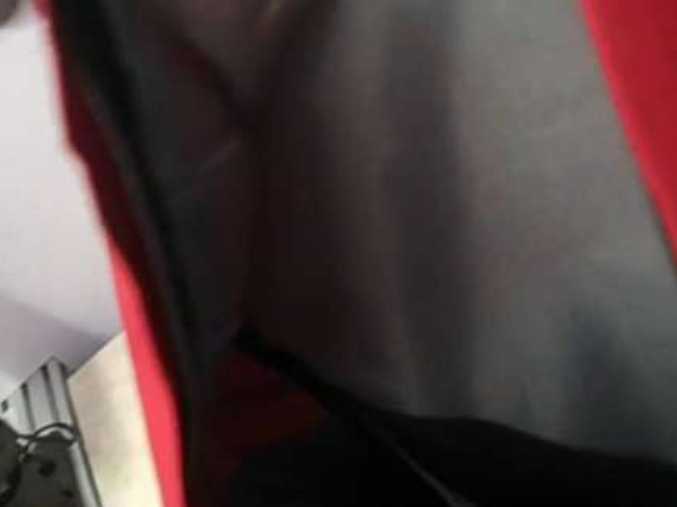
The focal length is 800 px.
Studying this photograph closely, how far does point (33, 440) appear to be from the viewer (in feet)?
2.350

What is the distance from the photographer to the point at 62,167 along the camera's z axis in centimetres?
73.8

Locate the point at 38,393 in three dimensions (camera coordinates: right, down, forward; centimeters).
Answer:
(-31.0, 14.2, 79.1)

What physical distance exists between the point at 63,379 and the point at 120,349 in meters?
0.080

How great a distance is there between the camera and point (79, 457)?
68.2 centimetres

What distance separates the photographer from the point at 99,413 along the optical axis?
712mm

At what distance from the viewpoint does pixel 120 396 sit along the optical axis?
28.06 inches

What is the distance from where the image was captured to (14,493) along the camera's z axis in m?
0.589

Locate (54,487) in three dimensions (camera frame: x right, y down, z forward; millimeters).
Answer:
(-239, 193, 634)

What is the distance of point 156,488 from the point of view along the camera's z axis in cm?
60.8

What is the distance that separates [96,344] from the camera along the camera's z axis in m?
0.830

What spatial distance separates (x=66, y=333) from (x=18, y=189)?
169 millimetres

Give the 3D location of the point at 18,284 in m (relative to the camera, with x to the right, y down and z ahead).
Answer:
(-0.320, 0.029, 0.772)

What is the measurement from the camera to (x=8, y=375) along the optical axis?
81.8cm
